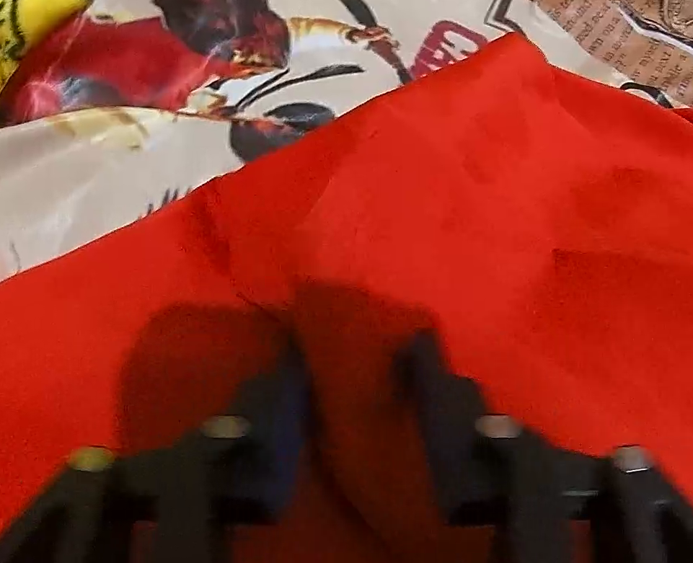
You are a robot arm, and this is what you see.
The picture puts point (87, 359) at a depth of 109 mm.
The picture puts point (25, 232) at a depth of 157 mm.
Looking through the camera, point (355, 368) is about 109 mm away.
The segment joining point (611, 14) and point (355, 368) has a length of 357 mm.
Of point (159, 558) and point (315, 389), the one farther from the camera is point (315, 389).
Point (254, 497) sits 65 mm from the camera.
